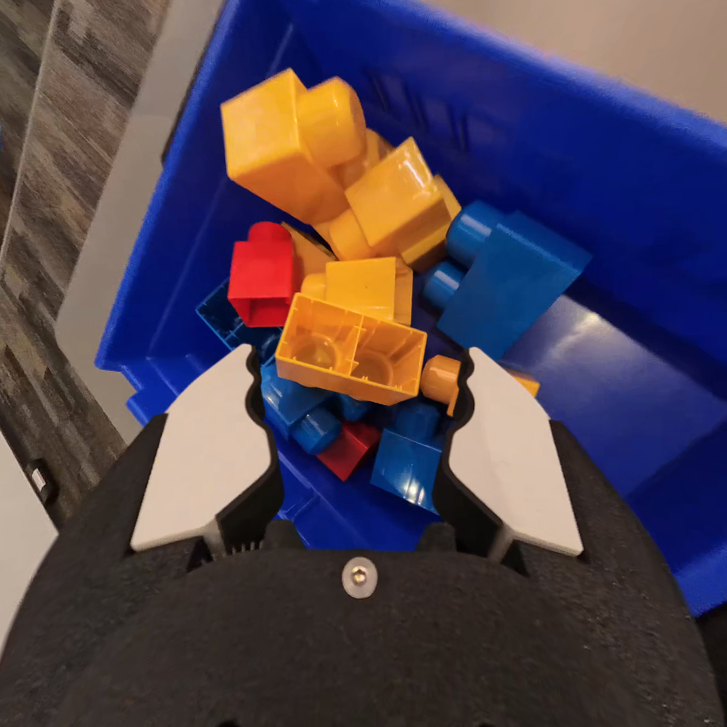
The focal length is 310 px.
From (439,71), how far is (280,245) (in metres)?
0.102

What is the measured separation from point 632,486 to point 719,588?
0.176ft

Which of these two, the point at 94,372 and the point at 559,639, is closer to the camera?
the point at 559,639

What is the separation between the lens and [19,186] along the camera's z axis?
1837 millimetres

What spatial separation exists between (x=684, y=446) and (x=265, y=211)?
0.266m

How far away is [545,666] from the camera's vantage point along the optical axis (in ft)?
0.134

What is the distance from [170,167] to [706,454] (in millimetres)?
290

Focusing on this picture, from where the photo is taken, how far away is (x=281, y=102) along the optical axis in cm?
12.3

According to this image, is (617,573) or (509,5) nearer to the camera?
(617,573)

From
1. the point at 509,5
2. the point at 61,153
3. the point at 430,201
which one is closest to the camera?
the point at 430,201

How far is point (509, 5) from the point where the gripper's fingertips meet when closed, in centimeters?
21.0

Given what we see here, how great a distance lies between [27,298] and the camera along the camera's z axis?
192.7 cm

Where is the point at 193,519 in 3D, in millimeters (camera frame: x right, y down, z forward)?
(-34, 31, 61)

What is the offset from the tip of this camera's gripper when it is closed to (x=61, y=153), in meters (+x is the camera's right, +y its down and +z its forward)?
(-1.607, -1.110, 1.477)

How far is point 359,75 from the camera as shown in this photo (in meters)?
0.140

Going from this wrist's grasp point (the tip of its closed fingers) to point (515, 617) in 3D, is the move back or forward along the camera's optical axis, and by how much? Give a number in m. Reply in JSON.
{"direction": "back", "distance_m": 0.099}

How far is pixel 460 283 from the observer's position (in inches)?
5.94

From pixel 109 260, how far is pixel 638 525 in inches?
17.85

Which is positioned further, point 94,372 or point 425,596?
point 94,372

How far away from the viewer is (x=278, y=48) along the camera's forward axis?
0.141m

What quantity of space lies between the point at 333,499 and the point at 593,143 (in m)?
0.201

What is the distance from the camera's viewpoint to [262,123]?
0.414 feet

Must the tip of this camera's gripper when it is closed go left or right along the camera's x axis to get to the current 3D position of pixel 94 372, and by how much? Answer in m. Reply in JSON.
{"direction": "left", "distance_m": 0.317}

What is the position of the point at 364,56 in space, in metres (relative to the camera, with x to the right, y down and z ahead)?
(0.000, -0.128, 0.128)

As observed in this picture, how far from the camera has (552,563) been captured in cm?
5.6

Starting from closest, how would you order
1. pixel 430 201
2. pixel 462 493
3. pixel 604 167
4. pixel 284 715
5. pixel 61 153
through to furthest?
pixel 284 715
pixel 462 493
pixel 604 167
pixel 430 201
pixel 61 153

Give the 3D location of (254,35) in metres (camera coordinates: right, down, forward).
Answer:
(-0.047, -0.142, 0.132)
